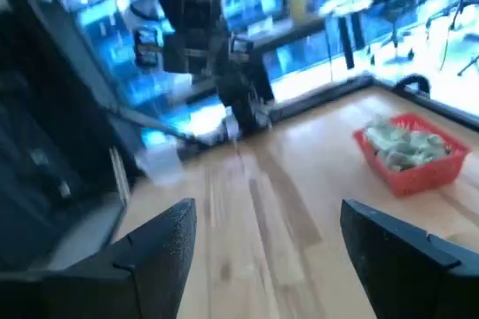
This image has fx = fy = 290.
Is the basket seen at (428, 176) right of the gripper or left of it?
right
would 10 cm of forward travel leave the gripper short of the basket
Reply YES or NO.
YES
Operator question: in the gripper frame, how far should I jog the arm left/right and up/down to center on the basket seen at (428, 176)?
right 25.1 cm and down 10.8 cm
